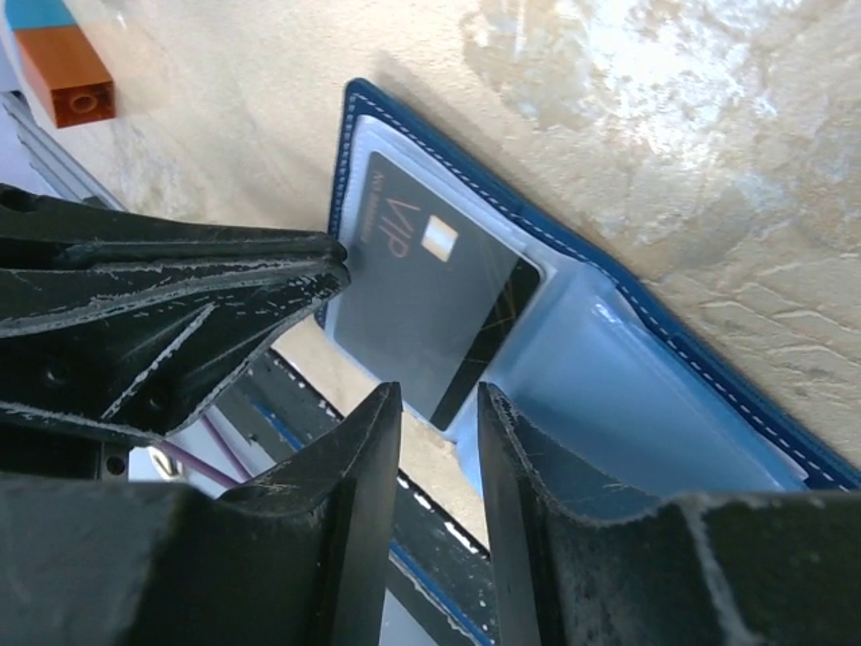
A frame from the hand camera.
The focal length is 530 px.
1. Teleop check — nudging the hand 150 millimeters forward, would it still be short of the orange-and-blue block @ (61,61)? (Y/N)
Y
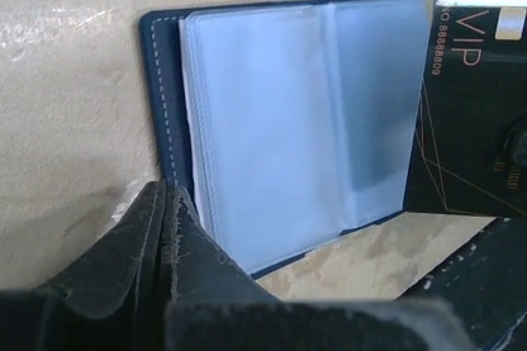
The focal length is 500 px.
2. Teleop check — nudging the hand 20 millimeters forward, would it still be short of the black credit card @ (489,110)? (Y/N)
Y
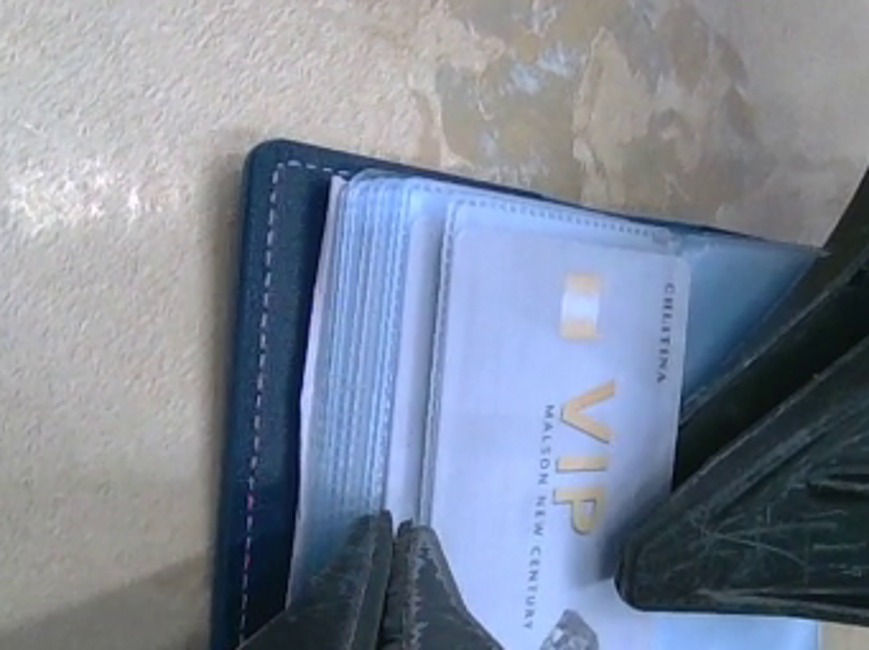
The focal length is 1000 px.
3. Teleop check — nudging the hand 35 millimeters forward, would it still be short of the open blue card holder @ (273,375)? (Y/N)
N
